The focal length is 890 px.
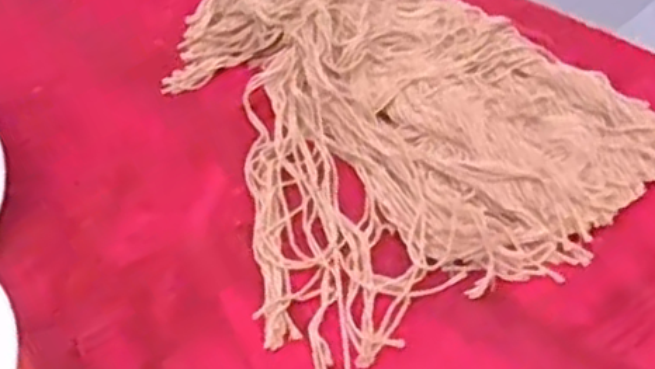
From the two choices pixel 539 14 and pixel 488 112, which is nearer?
pixel 488 112

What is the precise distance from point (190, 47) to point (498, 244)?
0.298 m

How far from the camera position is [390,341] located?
46.3 centimetres

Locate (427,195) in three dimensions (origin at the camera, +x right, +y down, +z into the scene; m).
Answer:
(0.058, 0.006, 0.510)

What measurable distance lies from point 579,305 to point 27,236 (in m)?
0.346

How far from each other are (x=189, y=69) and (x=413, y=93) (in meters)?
0.183

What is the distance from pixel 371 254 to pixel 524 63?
0.537ft

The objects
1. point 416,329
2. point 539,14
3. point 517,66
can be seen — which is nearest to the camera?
point 416,329

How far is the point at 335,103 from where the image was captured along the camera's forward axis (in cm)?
56.4

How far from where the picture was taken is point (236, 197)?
571 millimetres

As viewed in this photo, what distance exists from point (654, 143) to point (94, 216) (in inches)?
13.79

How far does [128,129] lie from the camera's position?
2.083 feet

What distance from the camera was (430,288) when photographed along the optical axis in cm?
47.7

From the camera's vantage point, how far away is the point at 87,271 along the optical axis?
55.9 centimetres

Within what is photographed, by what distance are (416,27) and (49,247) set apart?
27.9cm

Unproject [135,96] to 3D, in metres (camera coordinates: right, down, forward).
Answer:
(-0.141, -0.065, 0.665)

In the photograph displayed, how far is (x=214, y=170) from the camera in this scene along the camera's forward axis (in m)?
0.589

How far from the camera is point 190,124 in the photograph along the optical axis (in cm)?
62.2

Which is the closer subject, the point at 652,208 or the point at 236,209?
the point at 652,208

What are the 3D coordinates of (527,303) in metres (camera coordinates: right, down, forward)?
(0.106, 0.063, 0.468)

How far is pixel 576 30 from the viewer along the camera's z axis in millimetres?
622

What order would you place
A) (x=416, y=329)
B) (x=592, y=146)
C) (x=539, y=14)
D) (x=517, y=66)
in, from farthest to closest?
1. (x=539, y=14)
2. (x=517, y=66)
3. (x=592, y=146)
4. (x=416, y=329)

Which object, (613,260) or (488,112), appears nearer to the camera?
(613,260)
